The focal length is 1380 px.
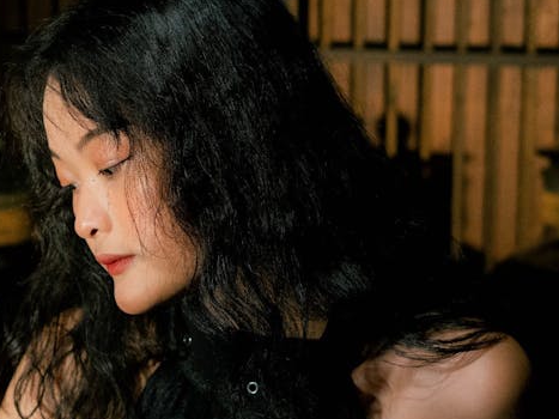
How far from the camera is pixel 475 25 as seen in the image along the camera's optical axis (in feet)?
8.01

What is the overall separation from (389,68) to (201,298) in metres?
1.09

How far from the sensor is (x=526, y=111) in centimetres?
244

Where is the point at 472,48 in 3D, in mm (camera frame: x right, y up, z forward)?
(337, 282, 2450)

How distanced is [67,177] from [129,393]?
13.0 inches

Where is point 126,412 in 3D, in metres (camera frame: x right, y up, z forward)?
(-0.18, -0.24, 1.61)

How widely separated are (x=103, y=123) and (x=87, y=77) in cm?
5

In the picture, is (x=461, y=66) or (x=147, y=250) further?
(x=461, y=66)

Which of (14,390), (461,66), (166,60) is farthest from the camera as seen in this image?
(461,66)

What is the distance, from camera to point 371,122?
2525 millimetres

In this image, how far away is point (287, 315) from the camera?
5.06 ft

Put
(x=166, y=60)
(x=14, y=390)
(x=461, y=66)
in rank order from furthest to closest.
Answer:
(x=461, y=66)
(x=14, y=390)
(x=166, y=60)

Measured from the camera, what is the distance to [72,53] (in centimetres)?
139

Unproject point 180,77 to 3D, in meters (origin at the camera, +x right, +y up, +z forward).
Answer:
(-0.10, 0.13, 1.39)

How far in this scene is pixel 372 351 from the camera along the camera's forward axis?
1551 millimetres

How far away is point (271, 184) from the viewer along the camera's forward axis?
1.49m

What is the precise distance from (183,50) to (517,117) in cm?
117

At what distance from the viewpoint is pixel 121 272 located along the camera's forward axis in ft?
4.61

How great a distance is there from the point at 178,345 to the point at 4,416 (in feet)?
0.75

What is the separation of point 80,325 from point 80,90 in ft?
1.21

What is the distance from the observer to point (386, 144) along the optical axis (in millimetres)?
2515

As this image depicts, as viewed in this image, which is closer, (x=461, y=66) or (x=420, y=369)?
(x=420, y=369)
